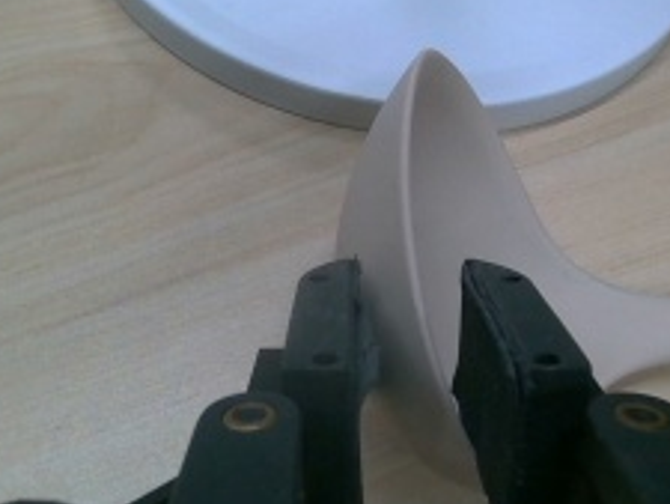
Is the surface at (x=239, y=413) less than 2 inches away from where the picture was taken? Nope.
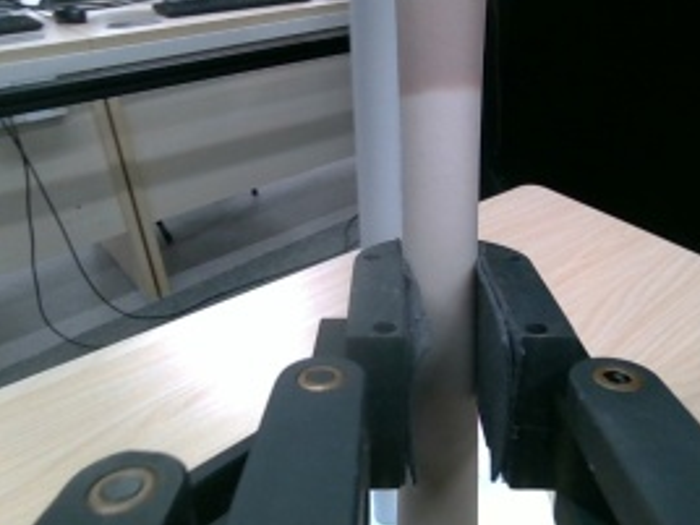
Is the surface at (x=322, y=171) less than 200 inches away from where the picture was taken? Yep.
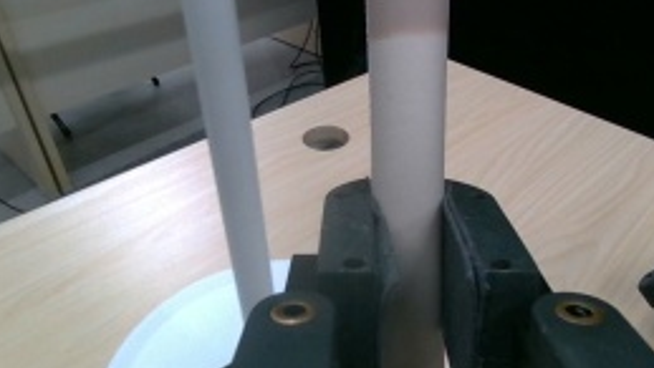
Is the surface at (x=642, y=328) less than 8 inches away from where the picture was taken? Nope.
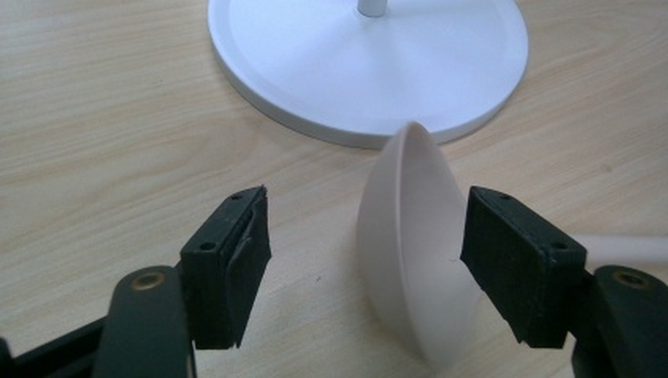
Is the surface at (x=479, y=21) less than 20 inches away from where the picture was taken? Yep.
